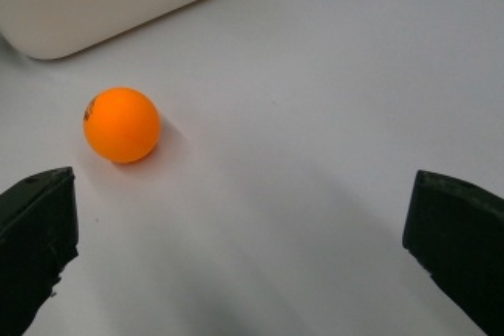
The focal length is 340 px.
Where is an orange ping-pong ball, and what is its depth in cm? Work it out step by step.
Location: (120, 116)
Edge pixels: (88, 108), (156, 142)
Apparent size = sqrt((156 - 88)^2 + (142 - 108)^2) = 76 px
Physical size ≈ 3.8 cm
Distance = focal length * physical size / apparent size = 340 * 3.8 / 76 = 17.0 cm
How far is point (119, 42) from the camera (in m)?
0.266
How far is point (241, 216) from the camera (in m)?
0.166
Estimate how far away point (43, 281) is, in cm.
6.1
